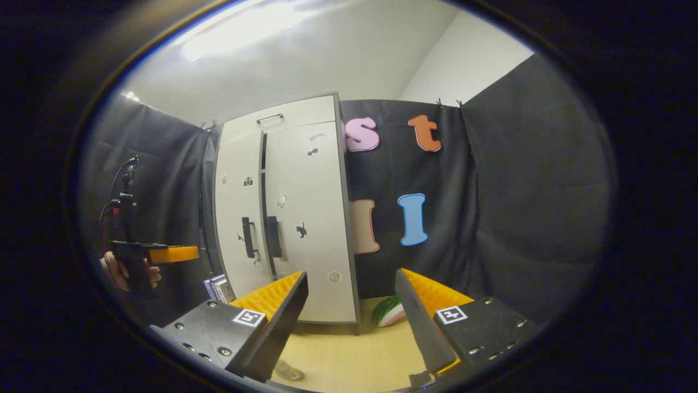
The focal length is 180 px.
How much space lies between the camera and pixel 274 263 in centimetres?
50.7

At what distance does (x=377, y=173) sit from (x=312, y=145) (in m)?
0.447

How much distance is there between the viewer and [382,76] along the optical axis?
1.787 meters

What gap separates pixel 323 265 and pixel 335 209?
0.204 metres

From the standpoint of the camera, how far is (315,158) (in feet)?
1.766

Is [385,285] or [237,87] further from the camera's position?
[237,87]

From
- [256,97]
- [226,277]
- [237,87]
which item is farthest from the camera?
[256,97]

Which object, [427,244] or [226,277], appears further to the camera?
[427,244]

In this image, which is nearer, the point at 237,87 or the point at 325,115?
the point at 325,115

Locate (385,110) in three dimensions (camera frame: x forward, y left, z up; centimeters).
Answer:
(93.5, -21.9, 63.5)

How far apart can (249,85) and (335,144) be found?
219.9 cm

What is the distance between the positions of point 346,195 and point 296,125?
13.70 inches

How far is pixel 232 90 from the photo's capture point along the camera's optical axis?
1.486 metres

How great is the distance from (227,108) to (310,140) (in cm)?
253.9

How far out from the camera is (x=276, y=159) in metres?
0.541

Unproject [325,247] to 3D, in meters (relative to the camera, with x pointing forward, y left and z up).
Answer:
(0.510, 0.075, -0.161)

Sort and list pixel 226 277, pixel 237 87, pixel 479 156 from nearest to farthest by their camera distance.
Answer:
pixel 226 277 → pixel 479 156 → pixel 237 87

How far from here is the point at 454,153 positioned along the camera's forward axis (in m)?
0.902

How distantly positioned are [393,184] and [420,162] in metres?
0.221

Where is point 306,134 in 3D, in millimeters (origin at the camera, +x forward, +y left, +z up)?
(549, 151, 262)

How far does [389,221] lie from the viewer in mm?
894

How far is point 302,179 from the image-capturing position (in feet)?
1.747

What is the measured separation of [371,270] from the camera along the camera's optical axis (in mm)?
891
